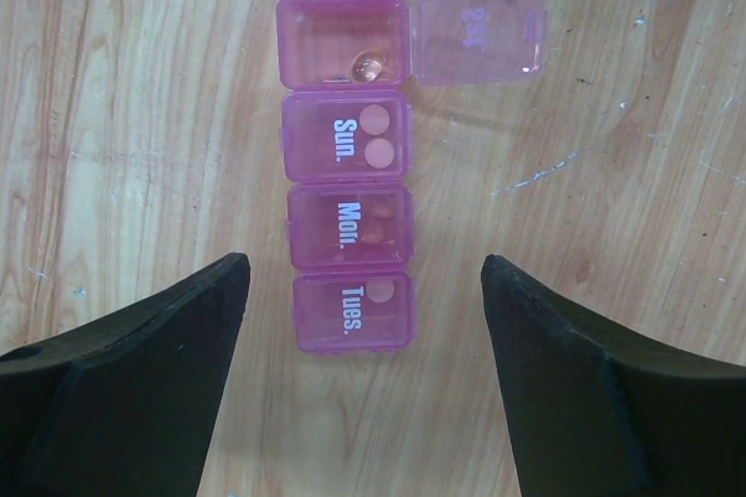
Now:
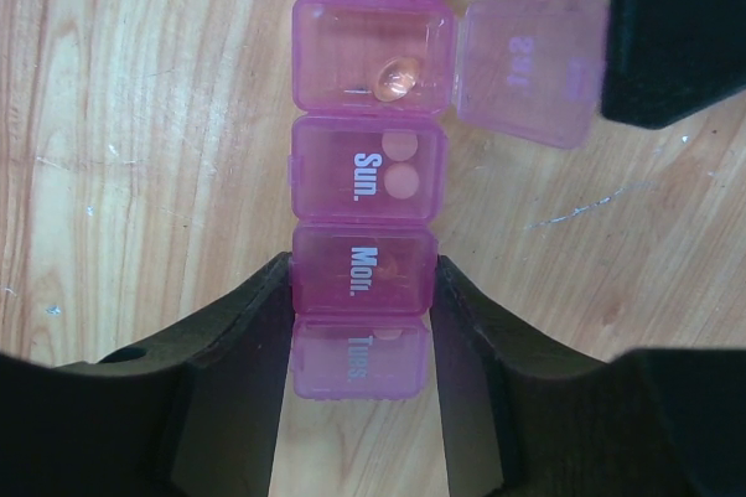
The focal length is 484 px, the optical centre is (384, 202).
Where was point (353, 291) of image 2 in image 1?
[343, 244]
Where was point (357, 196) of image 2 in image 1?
[339, 157]
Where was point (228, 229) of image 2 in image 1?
[232, 208]
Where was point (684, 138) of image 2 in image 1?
[622, 104]
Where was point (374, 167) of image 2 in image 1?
[351, 131]
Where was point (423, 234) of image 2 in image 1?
[399, 189]
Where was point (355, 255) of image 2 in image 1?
[341, 211]
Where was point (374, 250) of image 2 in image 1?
[358, 205]
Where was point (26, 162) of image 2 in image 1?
[62, 158]
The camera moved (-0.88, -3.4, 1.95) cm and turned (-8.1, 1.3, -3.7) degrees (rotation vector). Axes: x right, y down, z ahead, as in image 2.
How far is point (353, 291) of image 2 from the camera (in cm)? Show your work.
Match in image 1: (343, 244)
Lens distortion: small
Corrected for the turn = (343, 244) rotated by (8.1, -1.3, 3.7) degrees = (332, 172)
Disparity in y = 172 - 291 = -119 px
Pixels from centre = 172 - 202 = -30 px
Depth = (focal length * move down - pixels from centre * move ahead) / disparity = (484 * (-3.4) - (-30) * 1.95) / (-119) = (-1645.6 - (-58.5)) / (-119) = -1587.1 / (-119) = 13.3 cm
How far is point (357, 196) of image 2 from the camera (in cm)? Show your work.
Match in image 1: (339, 157)
Lens distortion: small
Corrected for the turn = (339, 157) rotated by (8.1, -1.3, 3.7) degrees = (332, 83)
Disparity in y = 83 - 196 = -113 px
Pixels from centre = 83 - 202 = -119 px
Depth = (focal length * move down - pixels from centre * move ahead) / disparity = (484 * (-3.4) - (-119) * 1.95) / (-113) = (-1645.6 - (-232.05)) / (-113) = -1413.55 / (-113) = 12.5 cm
